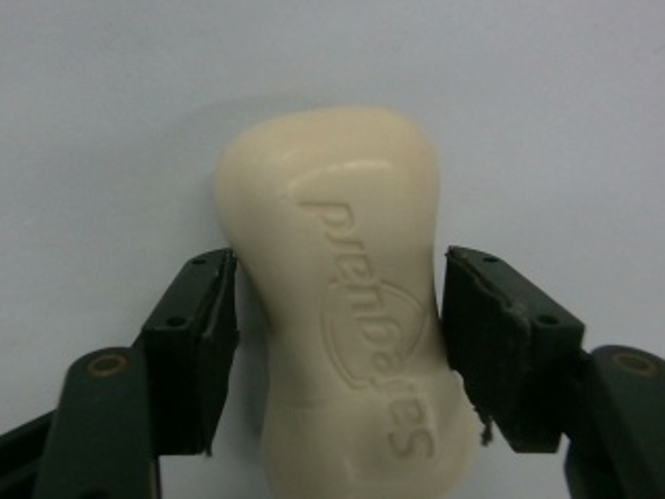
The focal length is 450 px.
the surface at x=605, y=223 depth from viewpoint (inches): 5.7
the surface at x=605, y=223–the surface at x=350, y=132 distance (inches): 3.9
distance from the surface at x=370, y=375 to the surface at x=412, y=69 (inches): 3.5
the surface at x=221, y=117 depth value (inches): 4.7
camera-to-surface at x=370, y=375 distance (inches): 3.4
